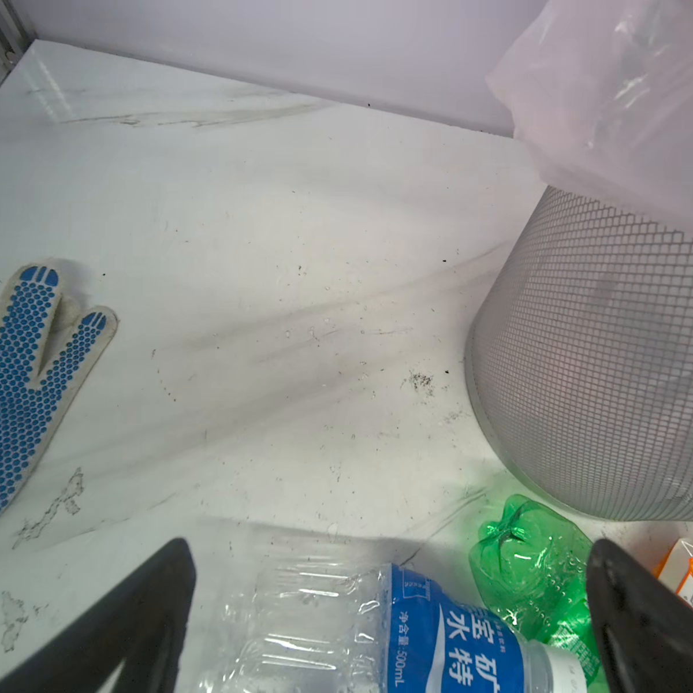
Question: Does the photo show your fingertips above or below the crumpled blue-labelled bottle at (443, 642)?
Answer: above

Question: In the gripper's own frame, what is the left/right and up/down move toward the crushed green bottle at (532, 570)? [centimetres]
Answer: 8.8 to the right and 13.9 down

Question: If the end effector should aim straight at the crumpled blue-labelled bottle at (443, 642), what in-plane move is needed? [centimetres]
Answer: 2.7 to the right and 13.4 down

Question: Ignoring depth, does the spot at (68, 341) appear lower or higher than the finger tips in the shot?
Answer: higher

